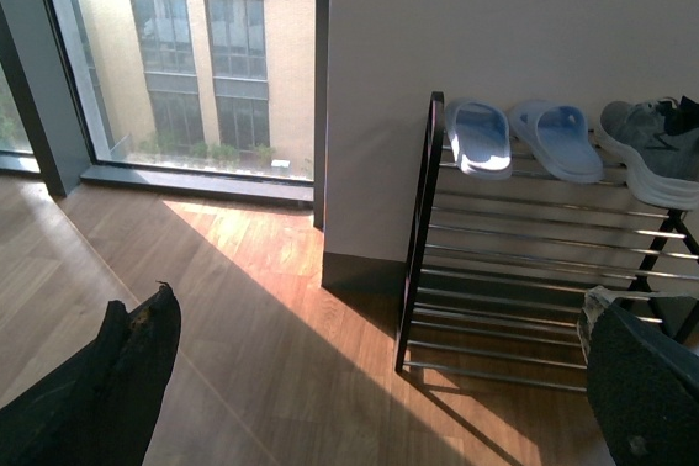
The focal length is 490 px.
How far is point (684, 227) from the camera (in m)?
0.912
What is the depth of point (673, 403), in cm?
7.5
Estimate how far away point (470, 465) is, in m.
0.823
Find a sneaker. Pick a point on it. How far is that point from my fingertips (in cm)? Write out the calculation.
Where the fingertips would meet: at (374, 304), depth ≈ 10.2 cm
Sneaker: at (665, 138), depth ≈ 67.1 cm
Ahead = object depth − fingertip depth = 67.1 − 10.2 = 56.9 cm
Right of the fingertips ≈ 45.1 cm
Down from the fingertips ≈ -10.7 cm
Distance = √(ahead² + right² + down²) = √(56.9² + 45.1² + (-10.7)²) = 73.4 cm
